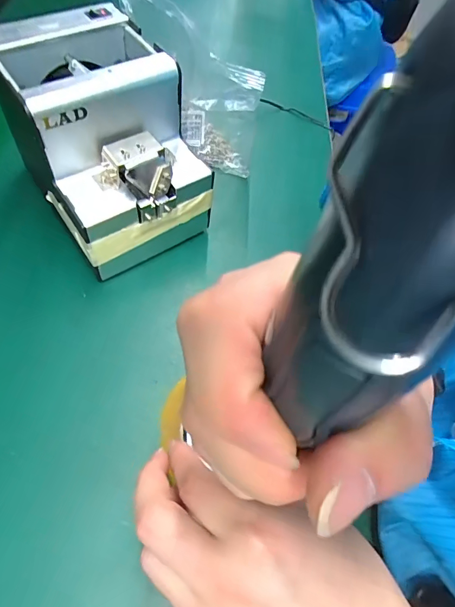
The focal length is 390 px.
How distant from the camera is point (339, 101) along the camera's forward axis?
1172mm

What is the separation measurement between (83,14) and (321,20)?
0.932m

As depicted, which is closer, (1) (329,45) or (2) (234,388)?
(2) (234,388)

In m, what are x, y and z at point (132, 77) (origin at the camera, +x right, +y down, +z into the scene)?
(-0.075, -0.177, 0.296)

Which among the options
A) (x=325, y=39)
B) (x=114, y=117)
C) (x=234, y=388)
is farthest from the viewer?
(x=325, y=39)

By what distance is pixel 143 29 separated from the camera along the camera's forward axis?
1.314 feet

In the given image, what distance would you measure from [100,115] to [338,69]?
99.0 cm

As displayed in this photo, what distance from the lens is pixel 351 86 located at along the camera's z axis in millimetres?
1126

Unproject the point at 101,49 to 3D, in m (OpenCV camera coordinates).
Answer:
(-0.114, -0.230, 0.340)

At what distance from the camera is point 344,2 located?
0.976 metres

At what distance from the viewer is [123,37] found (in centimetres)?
34.3

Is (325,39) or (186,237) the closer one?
(186,237)

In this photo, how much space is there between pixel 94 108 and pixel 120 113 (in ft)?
0.082

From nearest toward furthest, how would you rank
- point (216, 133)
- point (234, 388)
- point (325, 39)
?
point (234, 388) → point (216, 133) → point (325, 39)

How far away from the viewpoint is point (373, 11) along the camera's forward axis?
102.3cm

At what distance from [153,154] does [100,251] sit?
0.305 ft

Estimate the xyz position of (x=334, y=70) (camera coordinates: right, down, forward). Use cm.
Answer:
(29.4, -64.6, 107.1)

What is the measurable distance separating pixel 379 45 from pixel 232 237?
101.6 cm

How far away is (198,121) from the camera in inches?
17.04

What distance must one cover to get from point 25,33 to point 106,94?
0.100 meters

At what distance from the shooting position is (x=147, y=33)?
0.404m

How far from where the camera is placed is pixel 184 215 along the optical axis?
0.360 meters

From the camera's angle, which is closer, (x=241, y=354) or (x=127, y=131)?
(x=241, y=354)
